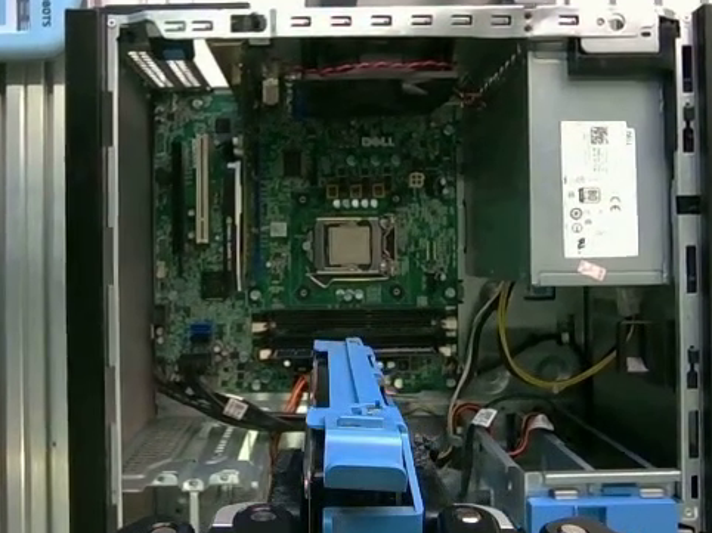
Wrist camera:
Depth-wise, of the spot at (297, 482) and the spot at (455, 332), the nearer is the spot at (297, 482).
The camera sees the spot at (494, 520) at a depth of 5 inches.
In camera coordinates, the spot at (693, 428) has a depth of 13 inches.
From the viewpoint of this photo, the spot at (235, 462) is 14 inches away.
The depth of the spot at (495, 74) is 15 inches.
